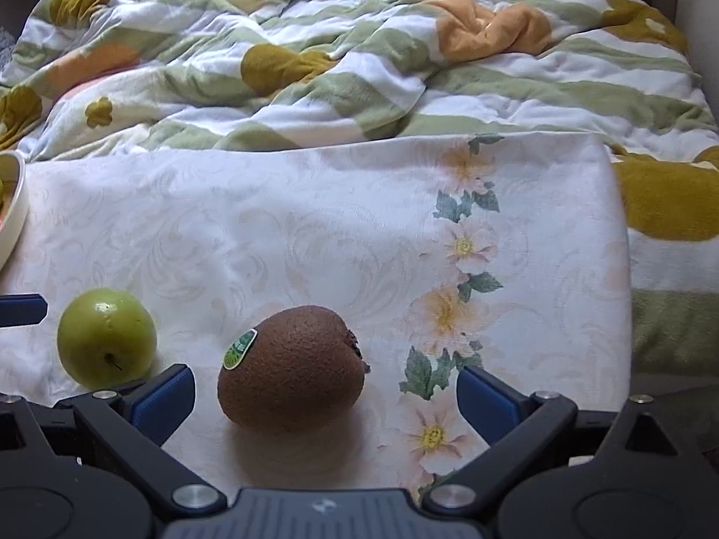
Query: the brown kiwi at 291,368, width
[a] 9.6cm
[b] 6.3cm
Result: b
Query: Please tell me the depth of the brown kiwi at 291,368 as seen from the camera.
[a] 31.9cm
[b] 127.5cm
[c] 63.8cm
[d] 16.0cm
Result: d
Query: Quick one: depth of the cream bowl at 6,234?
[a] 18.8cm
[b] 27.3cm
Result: b
